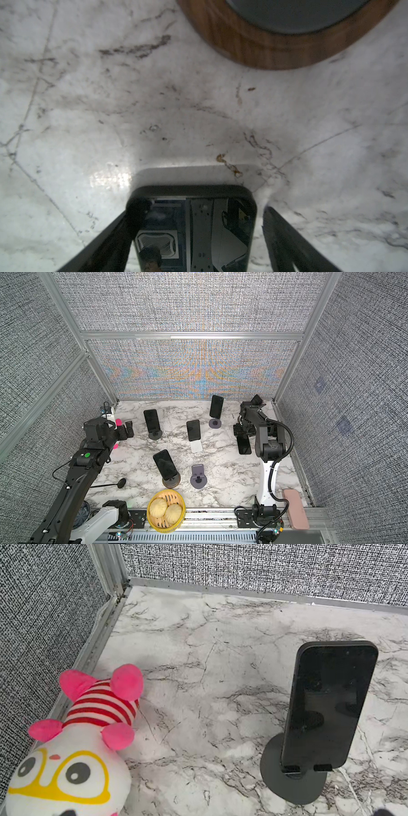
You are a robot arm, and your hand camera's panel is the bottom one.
> width of the phone at (326, 708) in meters? No need to be exact.
0.07
> Which one's further back, the dark round stand at (291, 784) or the phone at (326, 708)?
dark round stand
> So how far is the phone at (326, 708) from the dark round stand at (291, 784) in meters? No need to be exact.
0.13
